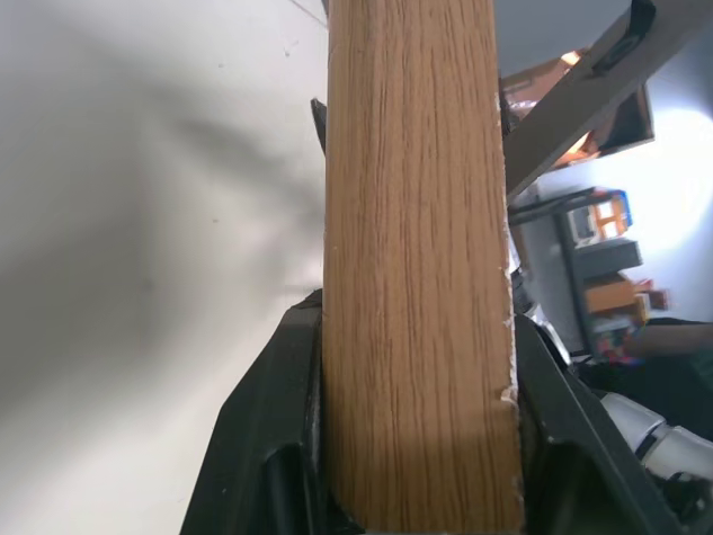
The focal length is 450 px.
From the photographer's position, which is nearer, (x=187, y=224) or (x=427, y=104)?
(x=427, y=104)

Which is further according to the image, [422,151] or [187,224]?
[187,224]

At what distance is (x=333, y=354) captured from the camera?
67mm

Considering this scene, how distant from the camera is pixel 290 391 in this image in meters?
0.06

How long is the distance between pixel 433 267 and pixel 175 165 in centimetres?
19.0

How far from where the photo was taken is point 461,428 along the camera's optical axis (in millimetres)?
60

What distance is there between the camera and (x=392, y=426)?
0.199 ft

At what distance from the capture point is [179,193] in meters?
0.22

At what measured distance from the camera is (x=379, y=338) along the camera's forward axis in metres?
0.06

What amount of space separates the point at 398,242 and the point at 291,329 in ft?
0.08

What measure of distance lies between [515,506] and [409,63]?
0.07 m

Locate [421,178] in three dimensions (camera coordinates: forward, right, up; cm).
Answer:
(6.8, 1.0, 1.4)

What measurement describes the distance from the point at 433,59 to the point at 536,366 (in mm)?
52

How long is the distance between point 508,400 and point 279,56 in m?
0.38

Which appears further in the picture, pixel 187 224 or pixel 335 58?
pixel 187 224

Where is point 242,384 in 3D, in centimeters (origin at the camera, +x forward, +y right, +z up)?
(6.6, -1.7, -1.8)

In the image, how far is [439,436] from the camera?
0.197 feet

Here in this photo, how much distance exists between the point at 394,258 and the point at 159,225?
16.3cm

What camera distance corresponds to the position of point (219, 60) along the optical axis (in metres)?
0.28

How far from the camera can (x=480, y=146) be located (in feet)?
0.22

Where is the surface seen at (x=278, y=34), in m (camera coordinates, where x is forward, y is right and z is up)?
(0.387, -0.068, 0.205)
